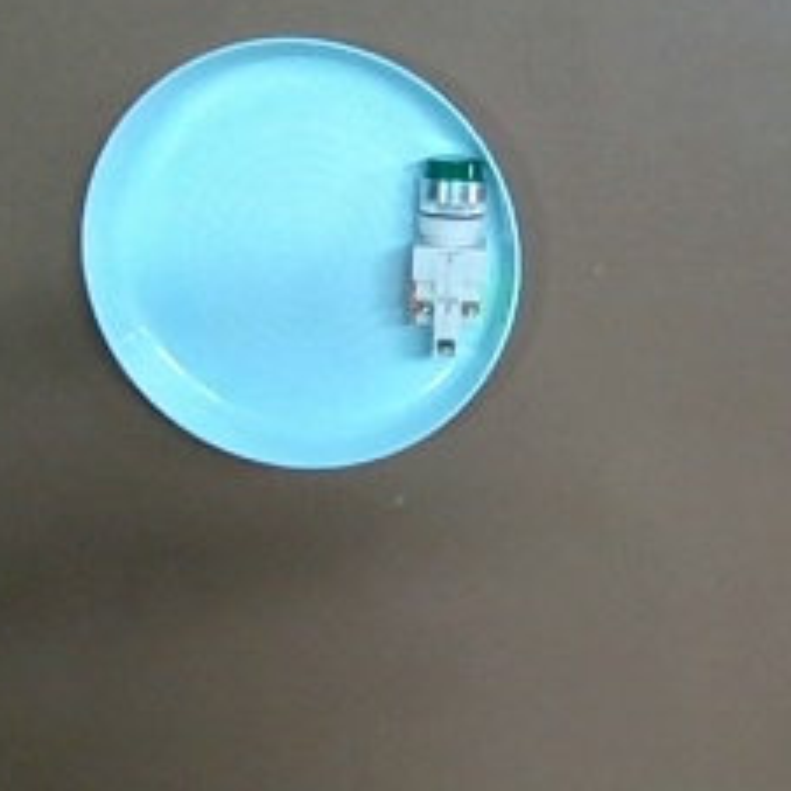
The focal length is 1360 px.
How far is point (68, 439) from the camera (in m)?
0.614
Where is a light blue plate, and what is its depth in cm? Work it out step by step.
Pixel: (250, 208)
Edges: (145, 96), (457, 408)
Size in pixels = √((457 - 145)² + (408 - 96)²) = 441 px
Real size ≈ 18.4 cm
Distance from the camera = focal length × real size / size in pixels = 1360 × 18.4 / 441 = 56.7 cm
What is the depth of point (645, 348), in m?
0.603
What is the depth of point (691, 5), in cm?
55.7
